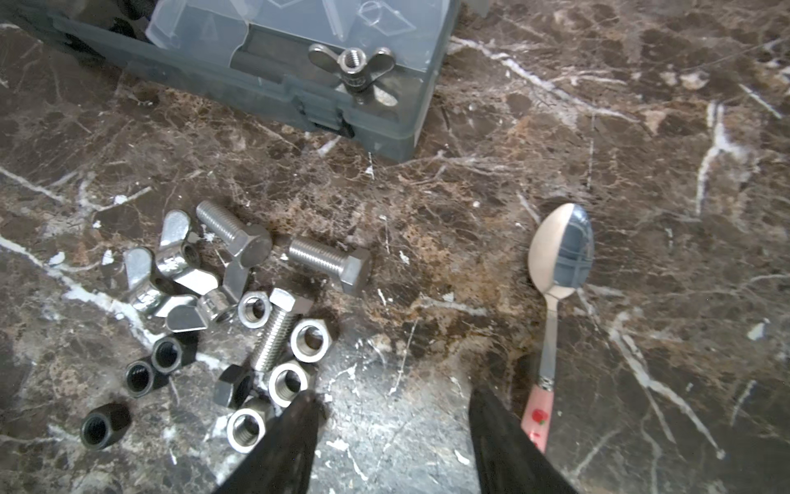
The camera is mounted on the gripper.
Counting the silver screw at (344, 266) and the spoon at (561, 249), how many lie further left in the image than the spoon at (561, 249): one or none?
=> one
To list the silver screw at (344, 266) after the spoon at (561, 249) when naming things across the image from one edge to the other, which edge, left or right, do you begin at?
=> right
